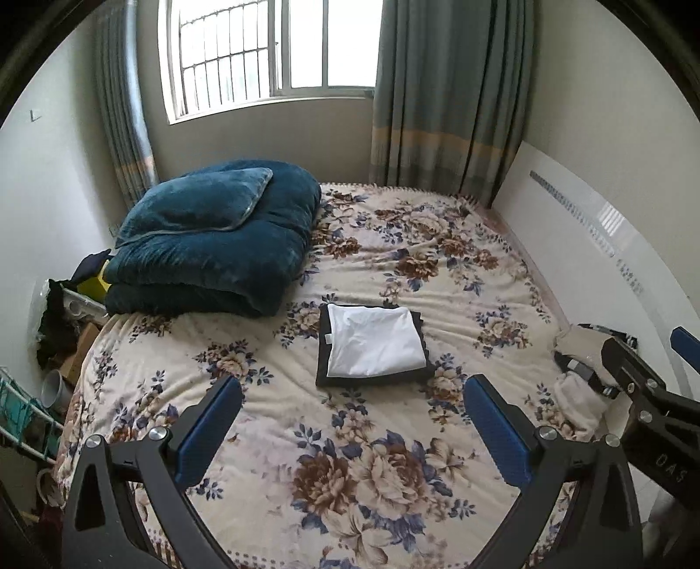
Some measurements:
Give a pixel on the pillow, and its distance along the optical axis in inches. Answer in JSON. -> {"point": [201, 201], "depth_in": 29.7}
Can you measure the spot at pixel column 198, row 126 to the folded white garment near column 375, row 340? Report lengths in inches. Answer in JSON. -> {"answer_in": 63.5}
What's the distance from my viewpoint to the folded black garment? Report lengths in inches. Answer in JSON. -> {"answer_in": 26.3}
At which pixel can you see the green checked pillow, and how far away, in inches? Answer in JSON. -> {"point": null, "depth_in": null}
